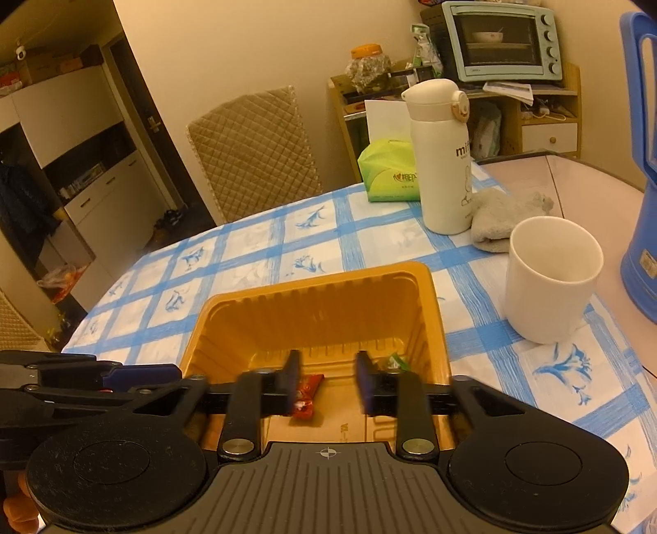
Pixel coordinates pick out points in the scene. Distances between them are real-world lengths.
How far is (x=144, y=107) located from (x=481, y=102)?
10.005 feet

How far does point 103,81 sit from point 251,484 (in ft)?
11.49

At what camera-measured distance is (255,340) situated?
308 mm

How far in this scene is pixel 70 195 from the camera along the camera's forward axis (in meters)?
1.81

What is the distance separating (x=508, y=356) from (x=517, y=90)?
0.92 metres

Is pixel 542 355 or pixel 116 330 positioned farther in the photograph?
pixel 116 330

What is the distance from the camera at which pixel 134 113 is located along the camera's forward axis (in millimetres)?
2288

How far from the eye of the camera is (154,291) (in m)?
0.49

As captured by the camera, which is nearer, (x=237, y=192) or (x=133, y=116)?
(x=237, y=192)

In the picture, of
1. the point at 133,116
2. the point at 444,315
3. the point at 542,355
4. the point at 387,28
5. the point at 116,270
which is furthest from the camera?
the point at 133,116

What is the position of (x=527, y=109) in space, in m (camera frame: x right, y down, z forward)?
(0.684, -0.597, 0.761)

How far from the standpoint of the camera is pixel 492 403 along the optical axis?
0.238 ft

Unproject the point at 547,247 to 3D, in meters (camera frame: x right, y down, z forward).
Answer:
(0.194, -0.032, 0.220)

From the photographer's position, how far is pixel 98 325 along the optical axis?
0.47 m

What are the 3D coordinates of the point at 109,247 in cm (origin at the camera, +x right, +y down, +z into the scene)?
(-178.1, -30.0, 203.6)

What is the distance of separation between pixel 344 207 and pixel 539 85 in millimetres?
953

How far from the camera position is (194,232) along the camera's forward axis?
2.53 m

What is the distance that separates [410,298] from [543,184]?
365 millimetres

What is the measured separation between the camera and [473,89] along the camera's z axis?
2.490ft

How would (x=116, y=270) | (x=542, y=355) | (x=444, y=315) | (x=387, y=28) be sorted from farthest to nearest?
1. (x=116, y=270)
2. (x=387, y=28)
3. (x=444, y=315)
4. (x=542, y=355)

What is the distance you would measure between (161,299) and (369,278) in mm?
372

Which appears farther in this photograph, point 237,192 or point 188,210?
point 188,210

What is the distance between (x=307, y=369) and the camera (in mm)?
283
